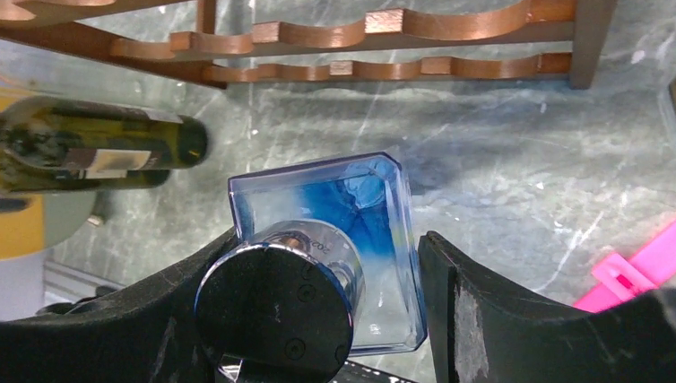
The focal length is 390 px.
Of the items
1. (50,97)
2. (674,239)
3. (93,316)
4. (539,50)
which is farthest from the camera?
(50,97)

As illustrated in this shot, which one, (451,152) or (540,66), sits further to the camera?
(451,152)

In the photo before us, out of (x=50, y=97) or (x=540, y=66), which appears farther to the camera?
(x=50, y=97)

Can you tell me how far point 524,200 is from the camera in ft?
1.11

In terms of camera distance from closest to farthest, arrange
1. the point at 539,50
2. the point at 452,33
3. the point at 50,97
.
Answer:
the point at 452,33
the point at 539,50
the point at 50,97

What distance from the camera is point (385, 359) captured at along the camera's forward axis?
41.7cm

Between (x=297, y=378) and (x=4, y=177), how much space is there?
1.600 feet

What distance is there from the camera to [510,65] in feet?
1.03

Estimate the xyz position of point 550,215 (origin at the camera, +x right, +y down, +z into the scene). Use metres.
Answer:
(0.185, 0.021, 0.328)

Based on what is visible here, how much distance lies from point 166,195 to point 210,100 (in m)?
0.16

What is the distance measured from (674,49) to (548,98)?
0.09 metres

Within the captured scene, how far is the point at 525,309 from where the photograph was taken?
69 mm

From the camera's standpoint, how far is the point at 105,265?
69.1cm

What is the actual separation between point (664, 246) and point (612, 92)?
0.13 metres

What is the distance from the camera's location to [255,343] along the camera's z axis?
9.1cm

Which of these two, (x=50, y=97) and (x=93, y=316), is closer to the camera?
(x=93, y=316)

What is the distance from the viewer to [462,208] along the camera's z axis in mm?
367

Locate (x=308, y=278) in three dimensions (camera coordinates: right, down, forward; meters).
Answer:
(-0.006, 0.019, 0.087)

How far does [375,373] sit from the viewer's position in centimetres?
42.4

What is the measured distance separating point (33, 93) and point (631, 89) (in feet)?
1.86

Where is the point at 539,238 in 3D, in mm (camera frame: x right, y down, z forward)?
(177, 41, 333)

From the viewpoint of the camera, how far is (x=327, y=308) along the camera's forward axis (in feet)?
0.28

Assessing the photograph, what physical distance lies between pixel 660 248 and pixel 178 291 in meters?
0.34
